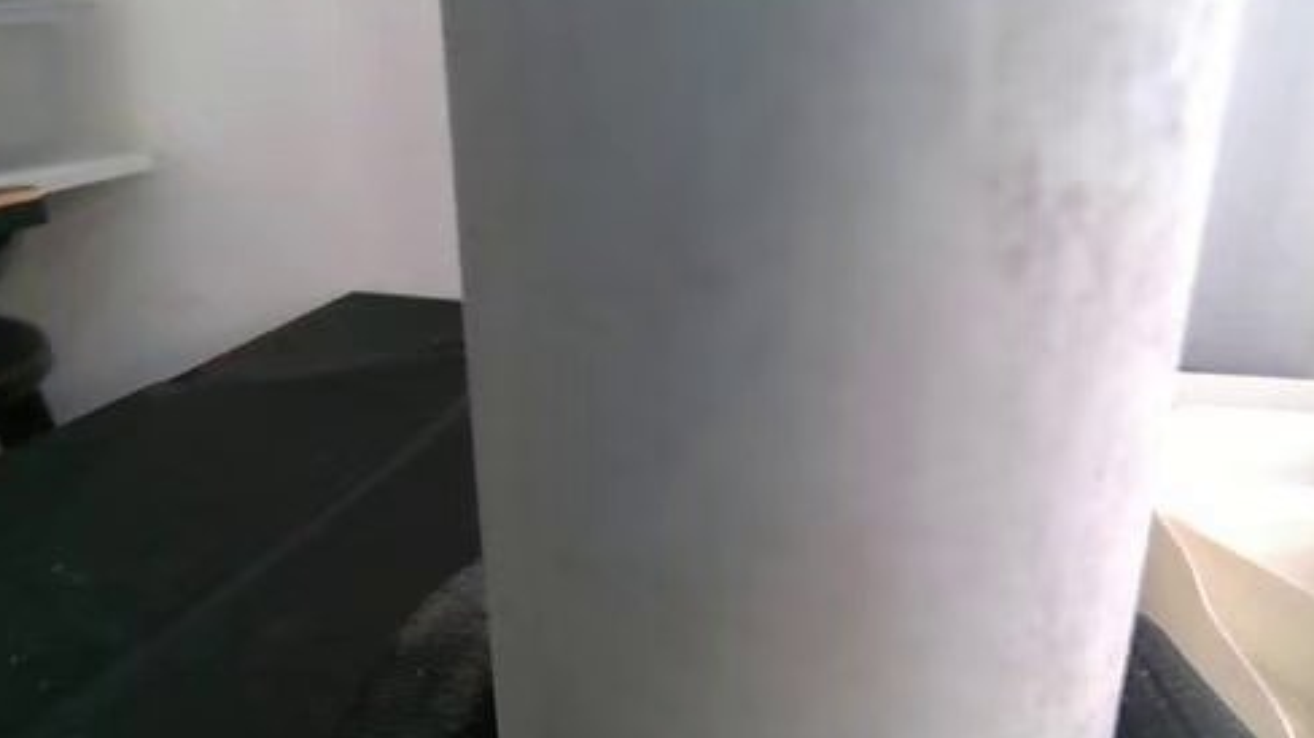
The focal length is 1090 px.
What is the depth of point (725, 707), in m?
0.053
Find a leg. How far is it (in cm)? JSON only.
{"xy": [819, 453], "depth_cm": 5.0}
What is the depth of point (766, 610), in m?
0.052
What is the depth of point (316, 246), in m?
0.817
